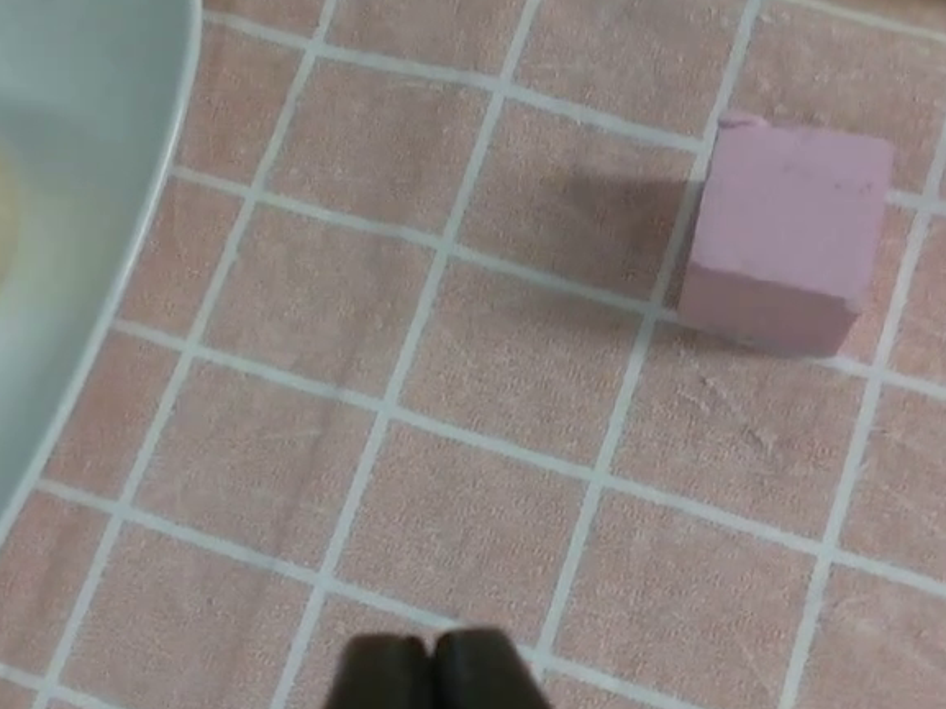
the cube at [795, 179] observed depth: 11.5 inches
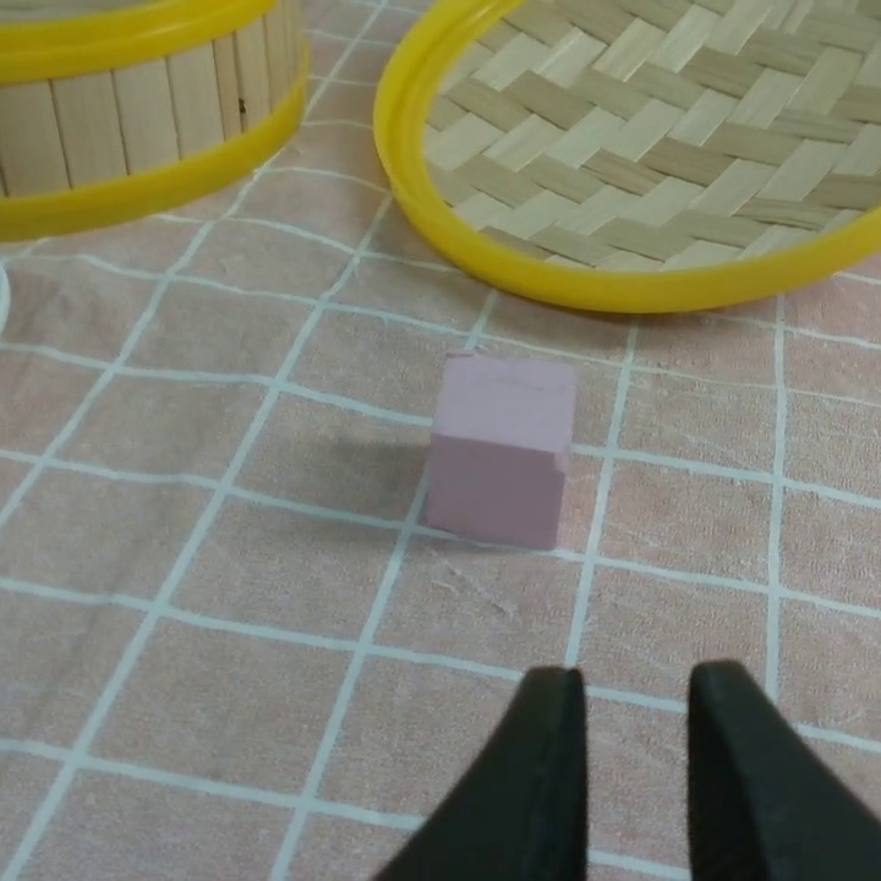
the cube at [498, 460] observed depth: 10.5 inches
